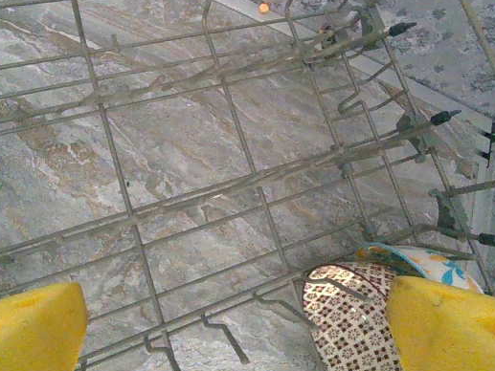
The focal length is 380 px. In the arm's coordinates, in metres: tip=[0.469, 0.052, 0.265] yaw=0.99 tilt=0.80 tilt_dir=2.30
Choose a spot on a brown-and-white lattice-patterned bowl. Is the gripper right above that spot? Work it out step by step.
Brown-and-white lattice-patterned bowl: at (356, 323)
Going straight down, the gripper lands at: (163, 286)
Offset right in the image ≈ 0.161 m
Offset up in the image ≈ -0.033 m
Image right, in the arm's axes = (cos(yaw), sin(yaw)) = (cos(0.99), sin(0.99)) = (0.549, 0.836)
Image up, in the arm's axes = (-sin(yaw), cos(yaw)) = (-0.836, 0.549)
Move = offset right · image right + offset up · image up = 0.161 · (0.549, 0.836) + (-0.033) · (-0.836, 0.549) = (0.116, 0.116) m
New position = tip + move = (0.469, 0.052) + (0.116, 0.116) = (0.585, 0.168) m
Distance to move = √(0.116² + 0.116²) = 0.164 m
Lined up (within 0.02 m)? 0.164 ≥ 0.02, so no
